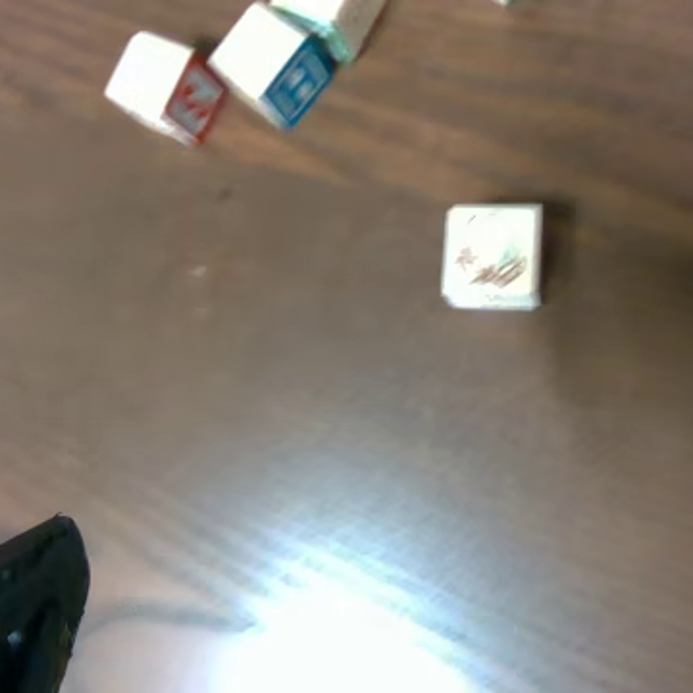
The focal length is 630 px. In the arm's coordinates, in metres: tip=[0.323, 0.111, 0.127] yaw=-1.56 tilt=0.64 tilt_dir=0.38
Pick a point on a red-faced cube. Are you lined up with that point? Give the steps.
Red-faced cube: pixel (166, 87)
Spot straight below the gripper: (485, 500)
Gap right in the picture ~ -0.120 m
Gap up in the picture ~ 0.161 m
Picture right, in the arm's axes = (cos(yaw), sin(yaw)) = (cos(-1.56), sin(-1.56)) = (0.011, -1.000)
Picture up, in the arm's axes = (-sin(yaw), cos(yaw)) = (1.000, 0.011)
Move = gap right * picture right + gap up * picture up = -0.120 * (0.011, -1.000) + 0.161 * (1.000, 0.011) = (0.160, 0.122) m
New position = tip + move = (0.323, 0.111) + (0.160, 0.122) = (0.483, 0.233) m
Length of the move = sqrt(0.160**2 + 0.122**2) = 0.201 m
Lined up (within 0.02 m)? 0.201 >= 0.02, so no
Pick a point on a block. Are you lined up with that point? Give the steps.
Block: pixel (491, 253)
Spot straight below the gripper: (485, 500)
Gap right in the picture ~ 0.007 m
Gap up in the picture ~ 0.083 m
Picture right, in the arm's axes = (cos(yaw), sin(yaw)) = (cos(-1.56), sin(-1.56)) = (0.011, -1.000)
Picture up, in the arm's axes = (-sin(yaw), cos(yaw)) = (1.000, 0.011)
Move = gap right * picture right + gap up * picture up = 0.007 * (0.011, -1.000) + 0.083 * (1.000, 0.011) = (0.083, -0.006) m
New position = tip + move = (0.323, 0.111) + (0.083, -0.006) = (0.406, 0.105) m
Length of the move = sqrt(0.083**2 + (-0.006)**2) = 0.083 m
Lined up (within 0.02 m)? 0.083 >= 0.02, so no
